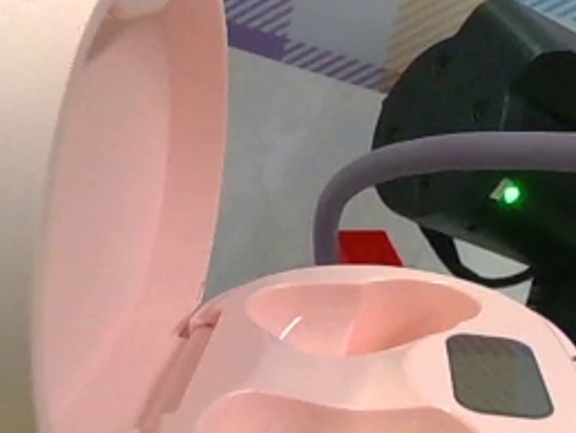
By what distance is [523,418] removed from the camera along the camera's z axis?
76mm

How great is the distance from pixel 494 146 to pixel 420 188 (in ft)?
0.165

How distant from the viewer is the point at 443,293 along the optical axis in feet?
0.317

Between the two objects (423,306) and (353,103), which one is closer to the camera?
(423,306)

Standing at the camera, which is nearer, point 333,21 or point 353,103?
point 353,103

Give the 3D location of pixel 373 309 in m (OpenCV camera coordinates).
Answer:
(0.010, 0.010, 0.098)

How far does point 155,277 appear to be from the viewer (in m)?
0.110

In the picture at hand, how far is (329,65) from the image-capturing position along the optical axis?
769 millimetres

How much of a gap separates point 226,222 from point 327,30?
308 millimetres

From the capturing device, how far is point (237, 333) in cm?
9.0

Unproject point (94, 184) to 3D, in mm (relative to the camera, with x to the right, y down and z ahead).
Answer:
(-19, -3, 91)

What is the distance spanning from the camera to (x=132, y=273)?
105 millimetres

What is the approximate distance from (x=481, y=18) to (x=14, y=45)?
0.199 metres

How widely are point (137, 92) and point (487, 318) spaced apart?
0.149ft

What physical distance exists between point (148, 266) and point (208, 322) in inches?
0.73

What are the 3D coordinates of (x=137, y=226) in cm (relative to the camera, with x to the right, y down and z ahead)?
(-1.8, 0.1, 10.6)

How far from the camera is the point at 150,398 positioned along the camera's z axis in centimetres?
8.8

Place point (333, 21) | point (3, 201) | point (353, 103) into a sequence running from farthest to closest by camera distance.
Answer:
point (333, 21)
point (353, 103)
point (3, 201)

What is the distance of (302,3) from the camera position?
74.7 cm

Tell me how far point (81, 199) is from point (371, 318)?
0.110 ft

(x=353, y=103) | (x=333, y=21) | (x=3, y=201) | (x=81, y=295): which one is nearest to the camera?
(x=3, y=201)

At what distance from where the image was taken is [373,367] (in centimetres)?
8.4

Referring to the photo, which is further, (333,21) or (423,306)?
(333,21)
